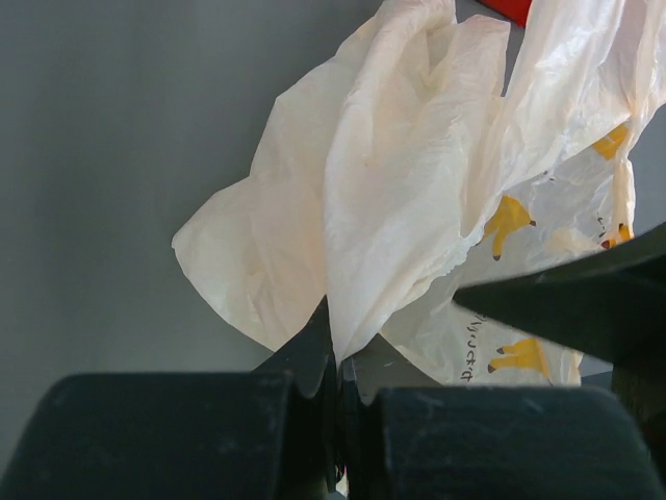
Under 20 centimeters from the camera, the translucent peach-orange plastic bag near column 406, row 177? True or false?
true
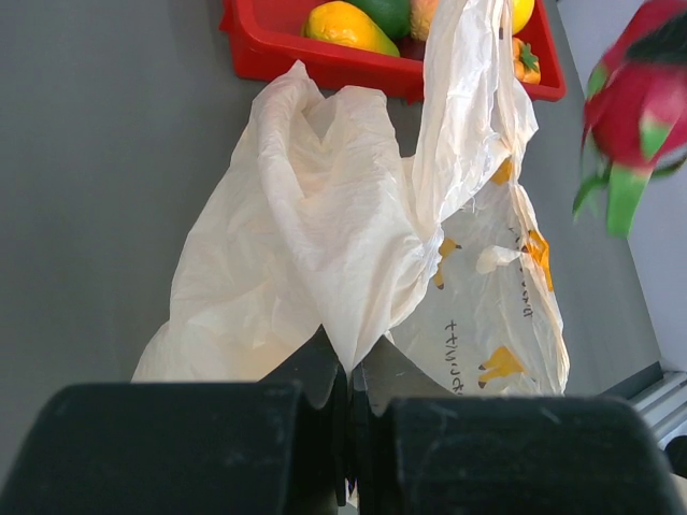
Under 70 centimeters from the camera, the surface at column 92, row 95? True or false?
true
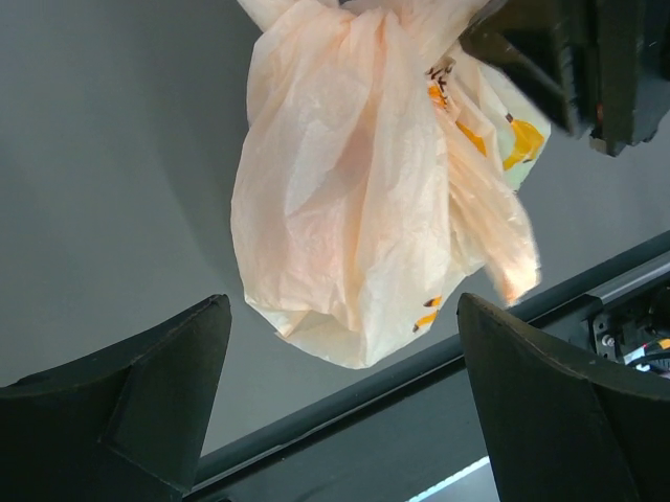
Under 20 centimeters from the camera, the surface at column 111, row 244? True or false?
false
